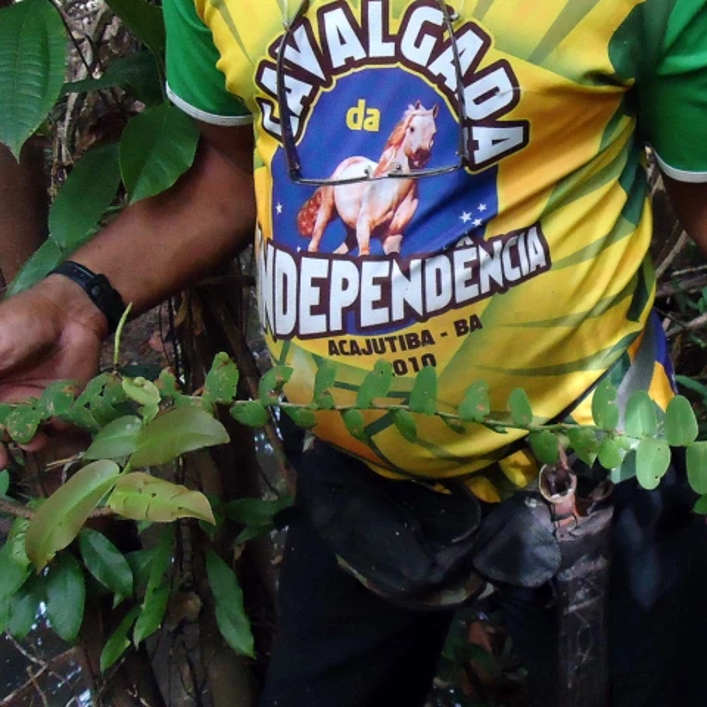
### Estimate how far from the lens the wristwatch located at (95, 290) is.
119.4 centimetres

